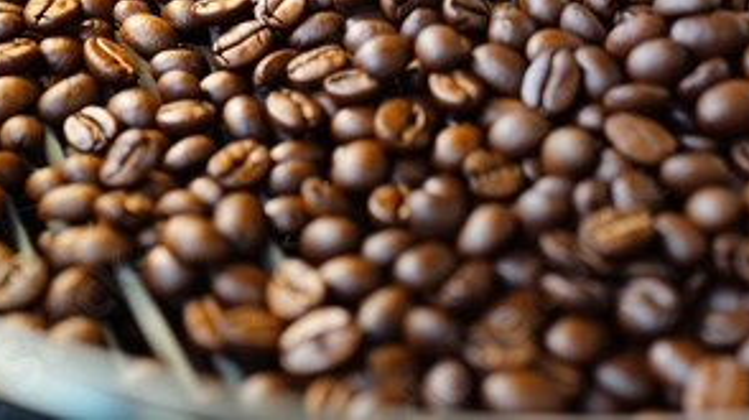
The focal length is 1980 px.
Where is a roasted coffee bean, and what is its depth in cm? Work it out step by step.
Position in the image: (319, 342)
Edge pixels: (281, 360), (355, 327)
Span in the image = sqrt((355 - 281)^2 + (360 - 327)^2) = 81 px
Real span: about 1.1 cm
Distance from the camera = focal length * real span / span in the image = 1980 * 1.1 / 81 = 26.9 cm
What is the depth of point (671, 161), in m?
0.28
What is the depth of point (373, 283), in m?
0.28
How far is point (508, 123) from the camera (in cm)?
29.1
